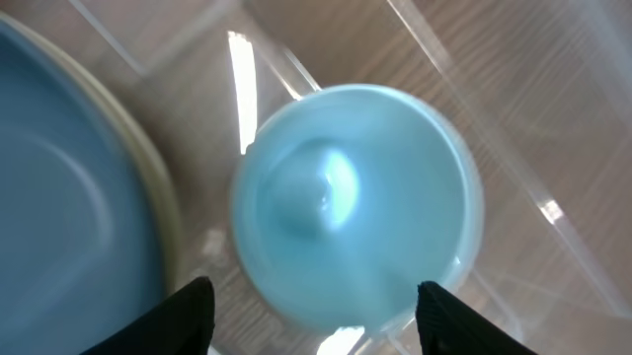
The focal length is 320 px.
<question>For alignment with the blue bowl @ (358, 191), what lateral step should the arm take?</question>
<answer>Right: 25 millimetres</answer>
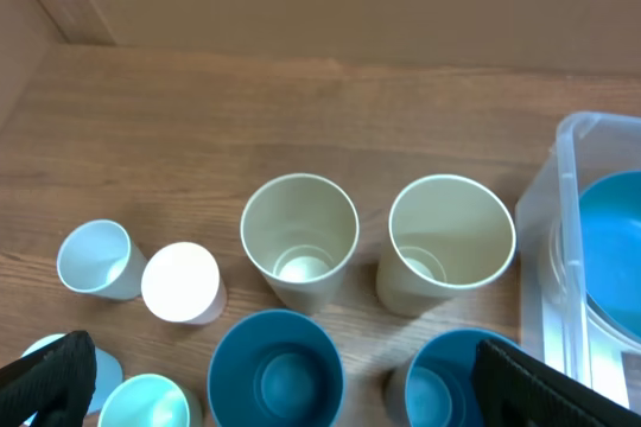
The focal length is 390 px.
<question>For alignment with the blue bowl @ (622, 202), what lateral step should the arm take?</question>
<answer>Right: 339 millimetres</answer>
